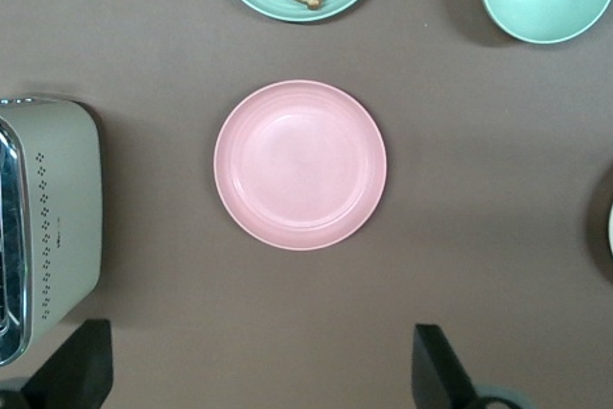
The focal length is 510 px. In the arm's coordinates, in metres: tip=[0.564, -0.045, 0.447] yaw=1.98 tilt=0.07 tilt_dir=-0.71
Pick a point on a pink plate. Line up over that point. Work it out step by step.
Pink plate: at (298, 149)
Where the gripper would land: (310, 166)
Gap right in the picture ≈ -0.014 m
Gap up in the picture ≈ 0.020 m
Picture right, in the arm's axes = (cos(yaw), sin(yaw)) = (cos(1.98), sin(1.98)) = (-0.398, 0.917)
Picture up, in the arm's axes = (-sin(yaw), cos(yaw)) = (-0.917, -0.398)
Move = gap right * picture right + gap up * picture up = -0.014 * (-0.398, 0.917) + 0.020 * (-0.917, -0.398) = (-0.013, -0.021) m
Goal = tip + move = (0.564, -0.045) + (-0.013, -0.021) = (0.551, -0.066) m
Distance to move = sqrt((-0.013)^2 + (-0.021)^2) = 0.025 m
Lined up already (within 0.02 m)? 0.025 >= 0.02, so no
